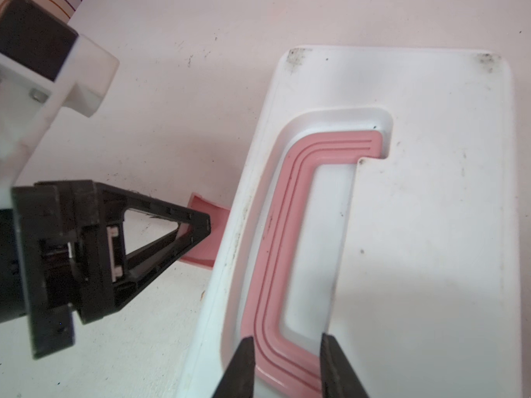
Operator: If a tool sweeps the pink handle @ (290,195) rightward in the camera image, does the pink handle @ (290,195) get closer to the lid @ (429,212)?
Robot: Yes.
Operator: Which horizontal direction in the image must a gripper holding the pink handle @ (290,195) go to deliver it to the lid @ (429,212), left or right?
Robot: Right.
